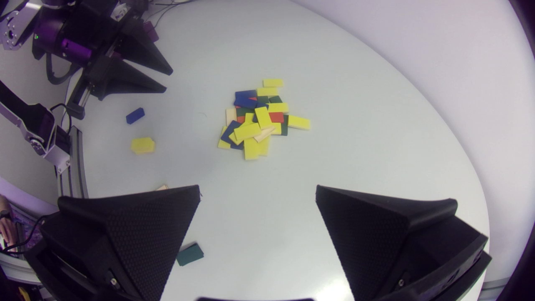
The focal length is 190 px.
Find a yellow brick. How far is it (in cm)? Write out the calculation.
Position in the image: (298, 122)
Edge pixels: (288, 120), (310, 125)
Apparent span = √((310 - 288)² + (125 - 120)²) = 23 px
Physical span ≈ 4.1 cm
Depth = focal length · physical span / apparent span = 190 · 4.1 / 23 = 33.9 cm
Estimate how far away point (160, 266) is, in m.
0.063
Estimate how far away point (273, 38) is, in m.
0.490
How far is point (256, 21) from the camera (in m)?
0.543
